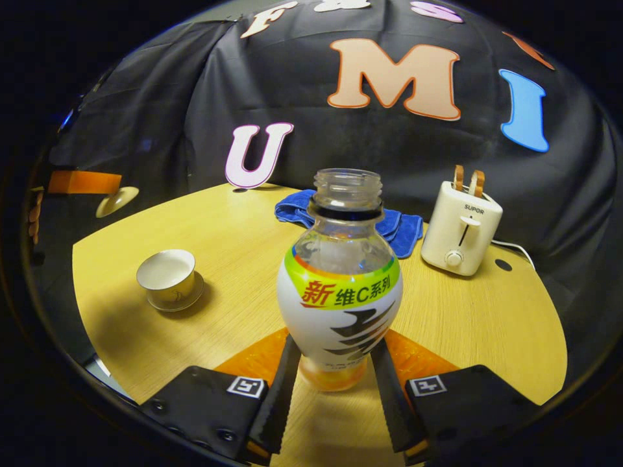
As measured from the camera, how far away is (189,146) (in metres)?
0.862

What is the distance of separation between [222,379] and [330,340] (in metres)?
0.057

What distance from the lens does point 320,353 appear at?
3.67 inches

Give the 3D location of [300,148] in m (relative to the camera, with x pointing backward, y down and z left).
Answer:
(-0.663, -0.331, 0.044)

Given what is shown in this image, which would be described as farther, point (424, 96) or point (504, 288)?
point (424, 96)

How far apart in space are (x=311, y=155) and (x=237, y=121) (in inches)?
16.14

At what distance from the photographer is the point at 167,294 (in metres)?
0.214

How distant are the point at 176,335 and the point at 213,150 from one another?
3.029ft

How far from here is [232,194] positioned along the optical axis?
689 millimetres

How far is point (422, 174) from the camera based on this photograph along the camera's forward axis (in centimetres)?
49.6

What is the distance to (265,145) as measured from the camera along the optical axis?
2.386 ft

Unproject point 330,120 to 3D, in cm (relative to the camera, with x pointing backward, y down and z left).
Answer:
(-56.3, -39.9, -4.8)

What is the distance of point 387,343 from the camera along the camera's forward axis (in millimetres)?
107

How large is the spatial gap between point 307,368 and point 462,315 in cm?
25.4

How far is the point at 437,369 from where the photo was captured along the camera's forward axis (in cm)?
7.0

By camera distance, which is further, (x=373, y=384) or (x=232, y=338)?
(x=232, y=338)

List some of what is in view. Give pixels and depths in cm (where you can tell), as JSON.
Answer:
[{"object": "teacup", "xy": [167, 277], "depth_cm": 25.1}, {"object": "wooden table", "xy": [479, 312], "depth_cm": 22.8}, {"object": "uncapped water bottle", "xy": [340, 285]}]
